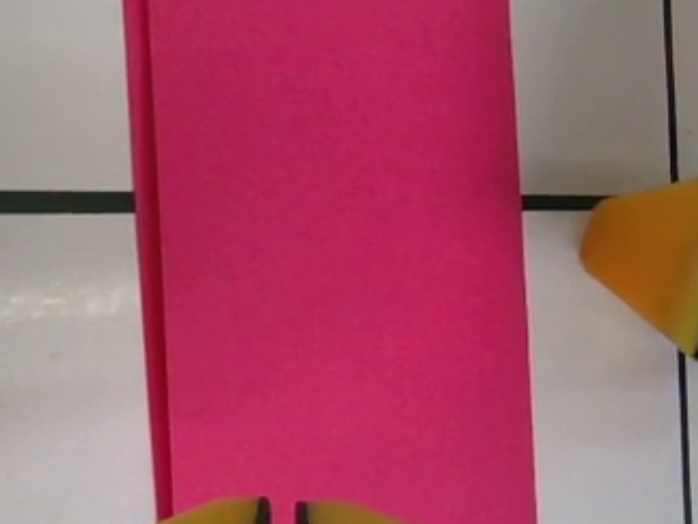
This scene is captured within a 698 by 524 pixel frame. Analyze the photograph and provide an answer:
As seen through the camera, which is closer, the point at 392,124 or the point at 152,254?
the point at 152,254

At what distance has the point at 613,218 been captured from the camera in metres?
0.180

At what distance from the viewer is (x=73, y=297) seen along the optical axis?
0.142 m

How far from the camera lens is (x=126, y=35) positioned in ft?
0.485

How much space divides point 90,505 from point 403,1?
0.120 m

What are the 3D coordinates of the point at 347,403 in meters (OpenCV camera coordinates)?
(-0.001, 0.029, 0.175)

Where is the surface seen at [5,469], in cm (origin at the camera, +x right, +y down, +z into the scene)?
(-5.7, 3.4, 13.5)

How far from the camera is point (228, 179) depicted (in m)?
0.158

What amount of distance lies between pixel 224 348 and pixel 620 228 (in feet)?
0.276

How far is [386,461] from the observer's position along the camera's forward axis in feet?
0.596

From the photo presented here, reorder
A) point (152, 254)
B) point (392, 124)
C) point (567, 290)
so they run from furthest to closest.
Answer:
point (567, 290), point (392, 124), point (152, 254)

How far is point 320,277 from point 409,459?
0.152 ft

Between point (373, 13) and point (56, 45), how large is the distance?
6.8 centimetres

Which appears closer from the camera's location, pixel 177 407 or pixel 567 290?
pixel 177 407

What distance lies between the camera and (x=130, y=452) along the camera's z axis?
14.9 centimetres

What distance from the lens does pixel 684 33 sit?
0.253 metres

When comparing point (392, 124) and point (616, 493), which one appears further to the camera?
point (616, 493)

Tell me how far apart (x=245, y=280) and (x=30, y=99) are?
0.051m

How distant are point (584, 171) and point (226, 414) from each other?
4.69 inches

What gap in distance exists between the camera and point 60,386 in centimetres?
14.1

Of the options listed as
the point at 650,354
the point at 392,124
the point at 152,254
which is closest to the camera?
the point at 152,254

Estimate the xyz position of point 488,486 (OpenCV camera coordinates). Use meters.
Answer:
(0.032, 0.052, 0.200)

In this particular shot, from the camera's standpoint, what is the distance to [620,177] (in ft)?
0.768
